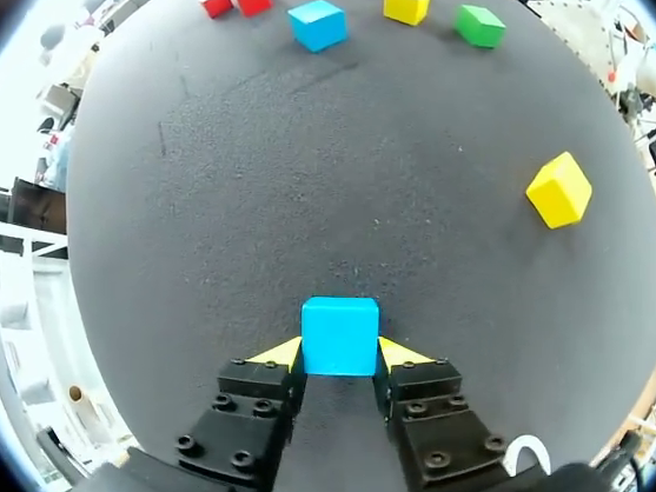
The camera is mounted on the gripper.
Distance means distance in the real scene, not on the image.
### Based on this photo, what's the distance between the spot at (462, 220) and the spot at (292, 235)?
91 mm

### Is the gap between the camera and the spot at (292, 235) smaller than 100 mm? Reply YES or NO.
NO

### Looking at this photo, what's the depth of the spot at (462, 220)?
118 mm

### How far would I have to move to get from the spot at (282, 194) to the spot at (204, 344) in a straight line?
100 mm

### Which one's further back, the spot at (139, 220) or the spot at (450, 330)?
the spot at (139, 220)

### depth from camera for the spot at (204, 344)
127 mm

### Is the spot at (282, 194) at less than 80 mm from the camera? Reply YES or NO.
NO

